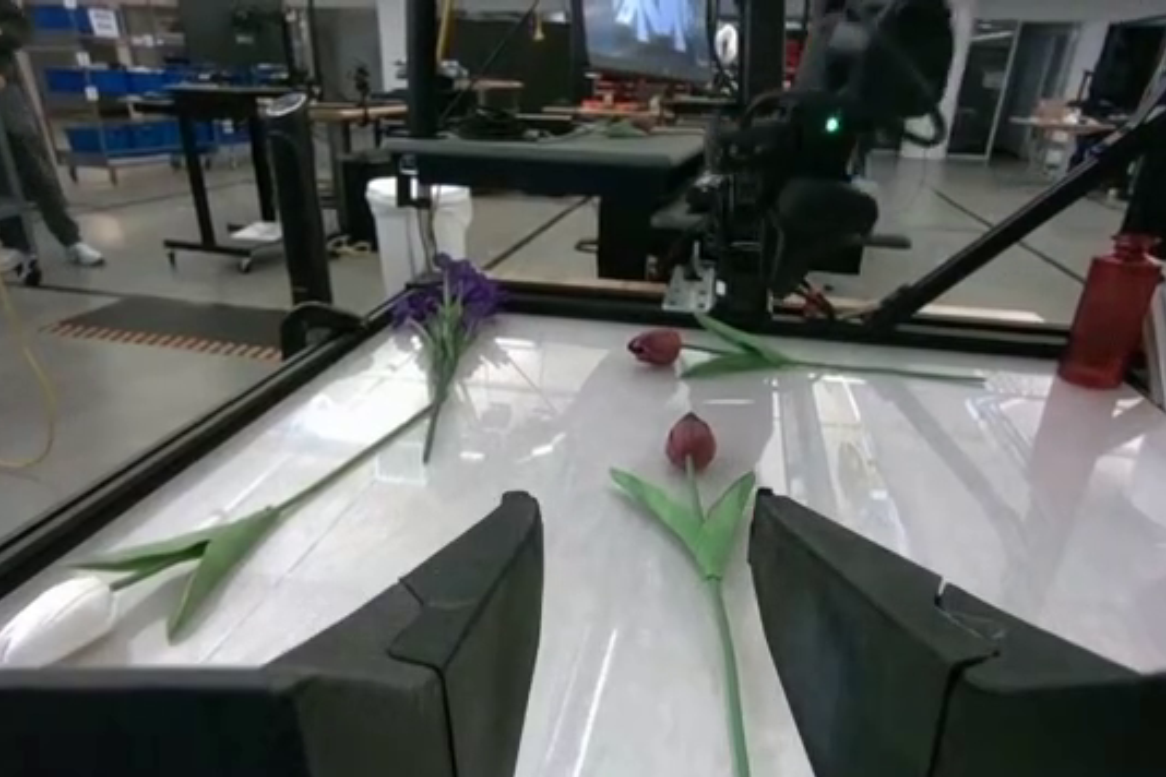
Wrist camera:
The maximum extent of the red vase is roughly fourteen centimetres.
